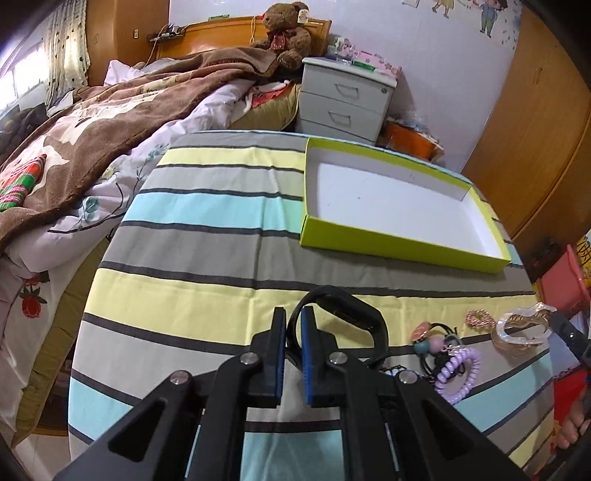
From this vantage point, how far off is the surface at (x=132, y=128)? 40.0 cm
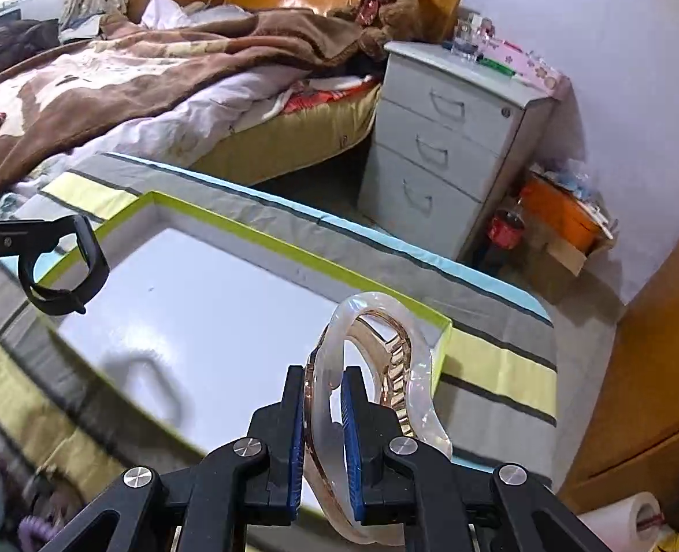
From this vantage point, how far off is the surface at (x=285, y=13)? 90.6 cm
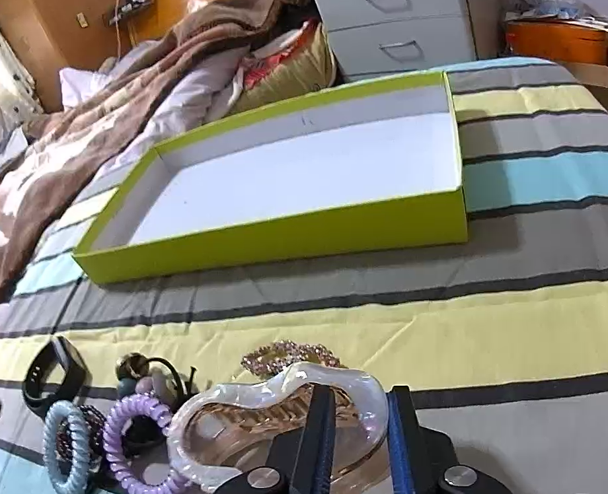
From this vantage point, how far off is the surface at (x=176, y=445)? 13.4 cm
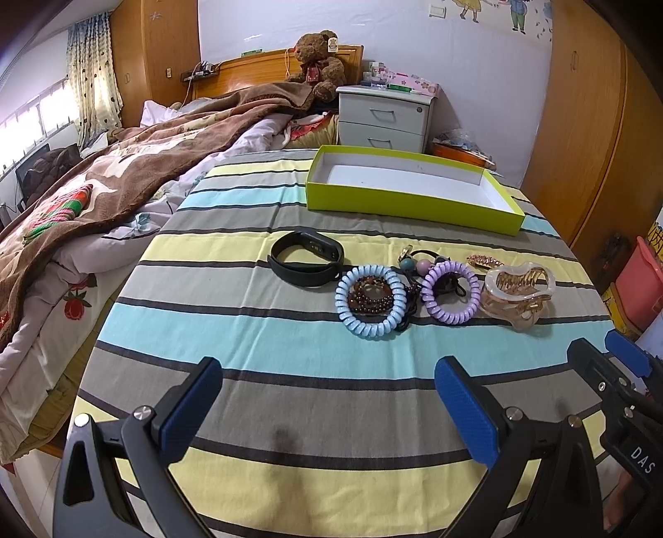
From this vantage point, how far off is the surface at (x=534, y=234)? 27.6 cm
